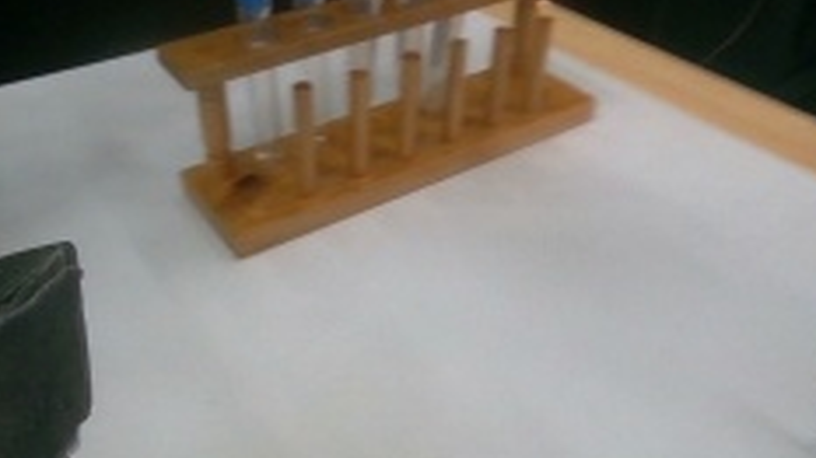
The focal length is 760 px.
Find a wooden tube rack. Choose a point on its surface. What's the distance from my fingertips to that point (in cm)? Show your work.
Where the fingertips would meet: pixel (437, 274), depth ≈ 11.2 cm
Wooden tube rack: pixel (358, 159), depth ≈ 38.5 cm
Ahead = object depth - fingertip depth = 38.5 - 11.2 = 27.3 cm
Right of the fingertips ≈ -1.8 cm
Down from the fingertips ≈ -4.2 cm
Straight-line distance = √(ahead² + right² + down²) = √(27.3² + (-1.8)² + (-4.2)²) = 27.7 cm
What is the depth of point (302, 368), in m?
0.309
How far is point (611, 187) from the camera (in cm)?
40.9
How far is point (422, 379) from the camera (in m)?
0.304
